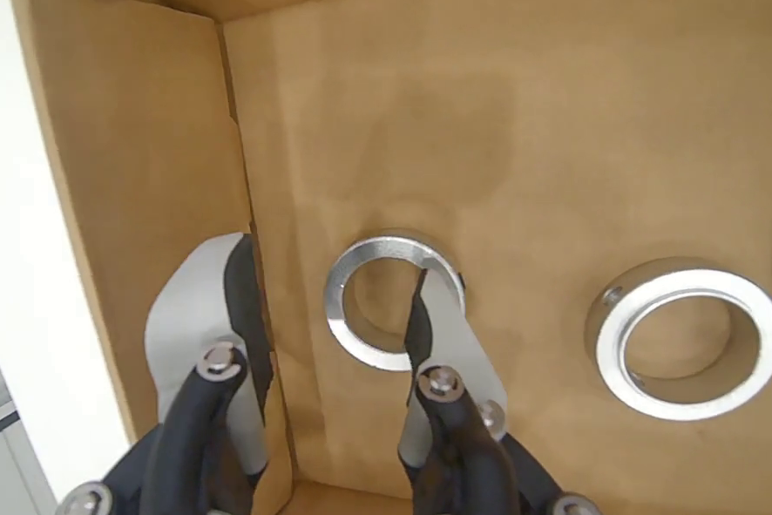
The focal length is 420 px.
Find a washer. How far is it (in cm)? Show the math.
Pixel: (745, 366)
Edges: (593, 303), (770, 377)
Span in pixels = sqrt((770 - 593)^2 + (377 - 303)^2) = 192 px
Actual span: about 5.2 cm
Distance = focal length * actual span / span in pixels = 420 * 5.2 / 192 = 11.4 cm
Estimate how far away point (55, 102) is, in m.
0.105
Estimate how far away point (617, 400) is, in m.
0.139
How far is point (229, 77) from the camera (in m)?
0.153
